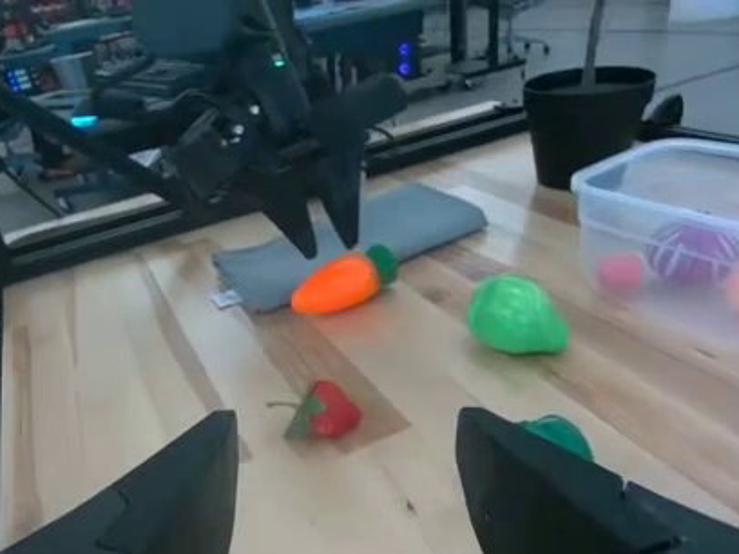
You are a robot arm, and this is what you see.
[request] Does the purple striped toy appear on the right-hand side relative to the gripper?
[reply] yes
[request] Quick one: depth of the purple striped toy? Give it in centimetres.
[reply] 34.0
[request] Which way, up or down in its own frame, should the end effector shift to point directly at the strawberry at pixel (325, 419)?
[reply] down
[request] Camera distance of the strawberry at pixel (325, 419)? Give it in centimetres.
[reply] 32.8
